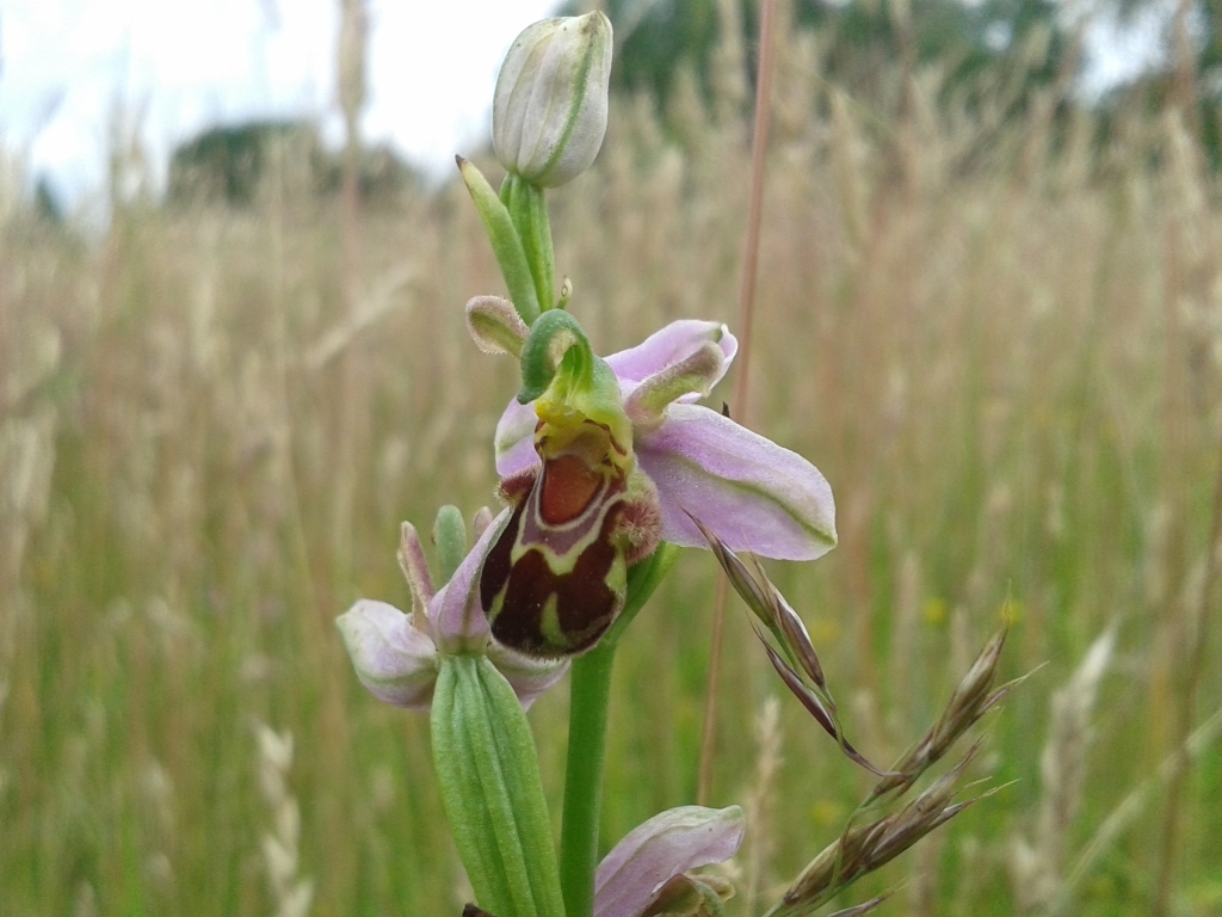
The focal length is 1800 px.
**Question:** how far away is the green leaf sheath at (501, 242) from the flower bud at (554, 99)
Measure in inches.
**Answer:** 0.3 inches

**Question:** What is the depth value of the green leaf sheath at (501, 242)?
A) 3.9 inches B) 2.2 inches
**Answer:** A) 3.9 inches

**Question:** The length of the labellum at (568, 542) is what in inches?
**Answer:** 0.5 inches

